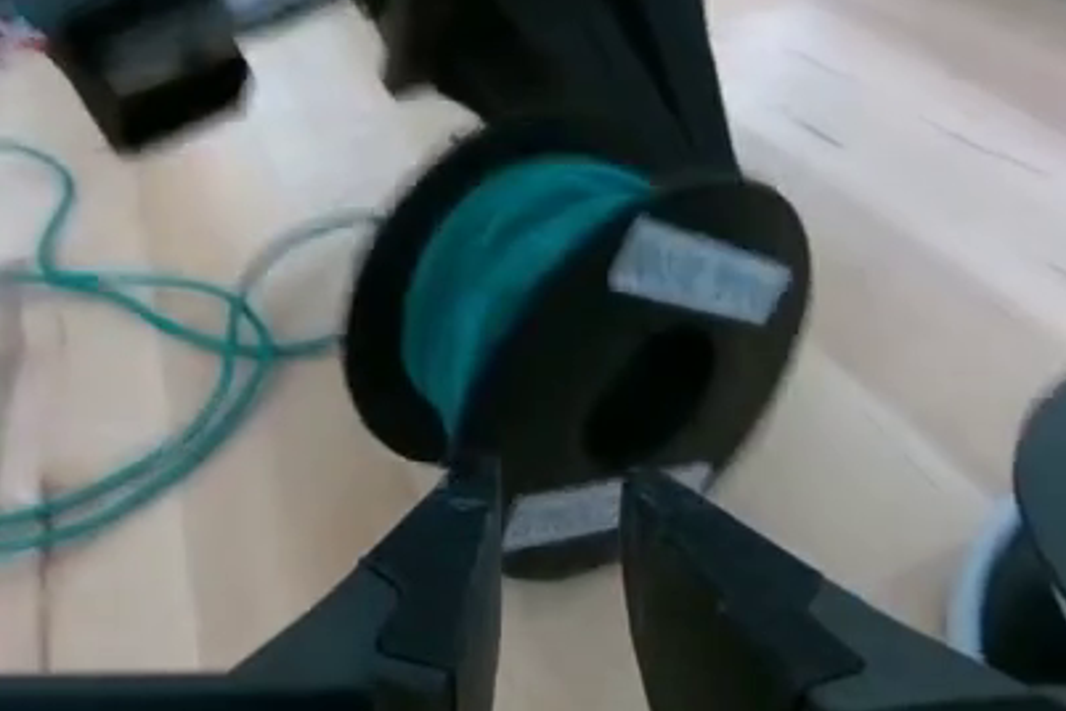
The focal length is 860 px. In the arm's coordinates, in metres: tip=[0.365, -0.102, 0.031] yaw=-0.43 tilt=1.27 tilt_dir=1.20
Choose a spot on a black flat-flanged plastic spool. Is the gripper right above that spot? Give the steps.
Black flat-flanged plastic spool: pixel (576, 346)
Where the gripper would land: (591, 657)
Gap right in the image ≈ 0.004 m
Gap up in the image ≈ 0.018 m
Image right, in the arm's axes = (cos(yaw), sin(yaw)) = (cos(-0.43), sin(-0.43)) = (0.909, -0.417)
Image up, in the arm's axes = (-sin(yaw), cos(yaw)) = (0.417, 0.909)
Move = gap right × image right + gap up × image up = 0.004 × (0.909, -0.417) + 0.018 × (0.417, 0.909) = (0.011, 0.015) m
New position = tip + move = (0.365, -0.102) + (0.011, 0.015) = (0.376, -0.087) m
Length of the move = √(0.011² + 0.015²) = 0.019 m
Lined up (within 0.02 m)? 0.019 < 0.02, so yes
